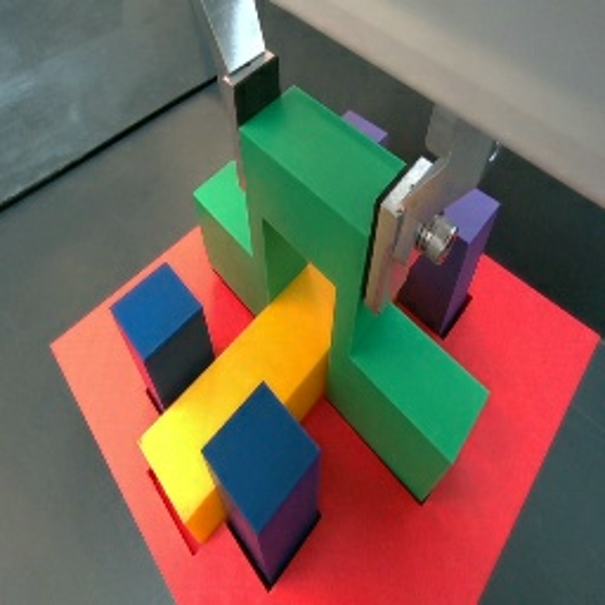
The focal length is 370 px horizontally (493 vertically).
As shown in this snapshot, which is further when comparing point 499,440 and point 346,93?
point 346,93

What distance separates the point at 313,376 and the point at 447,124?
10.9 cm

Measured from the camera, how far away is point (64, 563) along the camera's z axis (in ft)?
0.697

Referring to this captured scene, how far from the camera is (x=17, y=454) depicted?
24.5 centimetres

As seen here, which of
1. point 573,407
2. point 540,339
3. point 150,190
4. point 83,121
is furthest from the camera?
point 83,121

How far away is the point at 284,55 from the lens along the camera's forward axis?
422 mm

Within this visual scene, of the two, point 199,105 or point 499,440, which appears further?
point 199,105

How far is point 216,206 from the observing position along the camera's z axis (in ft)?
0.658

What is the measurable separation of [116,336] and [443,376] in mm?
183

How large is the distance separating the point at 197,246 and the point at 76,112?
25.3 centimetres

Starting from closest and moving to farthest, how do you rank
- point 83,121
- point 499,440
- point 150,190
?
point 499,440 → point 150,190 → point 83,121

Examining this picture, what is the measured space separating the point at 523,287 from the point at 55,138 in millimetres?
443

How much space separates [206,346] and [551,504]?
0.215m

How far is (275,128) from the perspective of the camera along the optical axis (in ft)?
0.464

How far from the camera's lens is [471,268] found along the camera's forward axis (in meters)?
0.203

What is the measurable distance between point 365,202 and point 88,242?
0.306 m

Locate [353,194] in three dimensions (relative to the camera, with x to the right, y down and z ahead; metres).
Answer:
(0.019, -0.027, 0.125)

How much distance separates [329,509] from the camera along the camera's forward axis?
17.2 centimetres

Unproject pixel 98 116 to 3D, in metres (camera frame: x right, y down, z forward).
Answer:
(-0.220, -0.154, 0.406)

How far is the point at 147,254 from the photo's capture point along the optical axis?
0.330 m

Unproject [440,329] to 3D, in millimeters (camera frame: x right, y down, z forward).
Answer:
(83, 12, 210)

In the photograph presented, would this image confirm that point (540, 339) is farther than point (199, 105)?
No

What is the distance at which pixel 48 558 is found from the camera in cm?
21.4
